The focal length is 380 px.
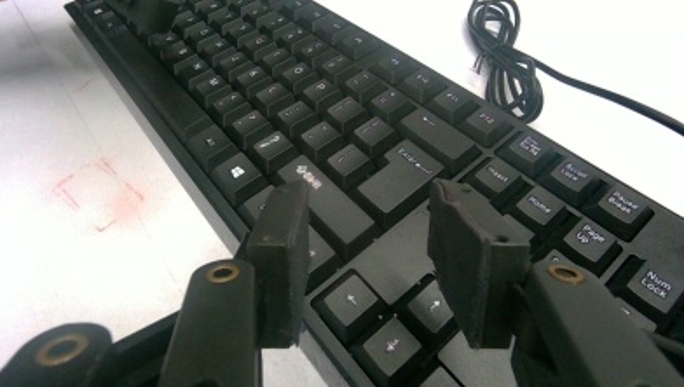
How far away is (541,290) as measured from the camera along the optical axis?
0.216 feet

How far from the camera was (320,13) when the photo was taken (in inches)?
8.92

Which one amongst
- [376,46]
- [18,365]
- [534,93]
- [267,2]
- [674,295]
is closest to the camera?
[18,365]

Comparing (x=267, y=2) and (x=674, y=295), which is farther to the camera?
(x=267, y=2)

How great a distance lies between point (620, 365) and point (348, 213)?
0.10 metres

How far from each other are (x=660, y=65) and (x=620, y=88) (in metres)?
0.04

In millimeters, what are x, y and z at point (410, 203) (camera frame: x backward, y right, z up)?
(-146, 26, -4)

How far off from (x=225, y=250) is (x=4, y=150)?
0.14 meters

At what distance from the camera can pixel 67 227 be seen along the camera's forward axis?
0.546 feet

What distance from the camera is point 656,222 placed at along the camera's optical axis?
0.14 metres

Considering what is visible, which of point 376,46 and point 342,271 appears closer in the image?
point 342,271

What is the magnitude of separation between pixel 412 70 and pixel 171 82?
12.6 centimetres

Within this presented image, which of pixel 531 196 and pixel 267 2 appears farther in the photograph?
pixel 267 2

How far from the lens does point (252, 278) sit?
0.07 metres

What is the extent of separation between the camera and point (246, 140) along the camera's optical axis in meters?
0.17

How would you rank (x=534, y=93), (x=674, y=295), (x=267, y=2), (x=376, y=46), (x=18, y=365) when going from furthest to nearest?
(x=267, y=2) → (x=376, y=46) → (x=534, y=93) → (x=674, y=295) → (x=18, y=365)

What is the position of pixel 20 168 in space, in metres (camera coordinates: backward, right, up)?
(-0.189, -0.165, 0.013)

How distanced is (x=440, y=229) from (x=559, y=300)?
35 mm

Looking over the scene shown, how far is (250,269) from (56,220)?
0.491ft

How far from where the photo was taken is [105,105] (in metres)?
0.22

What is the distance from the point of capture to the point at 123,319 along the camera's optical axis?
14.1cm

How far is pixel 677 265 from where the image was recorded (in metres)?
0.13

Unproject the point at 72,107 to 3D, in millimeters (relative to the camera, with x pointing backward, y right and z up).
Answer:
(-216, -158, 51)
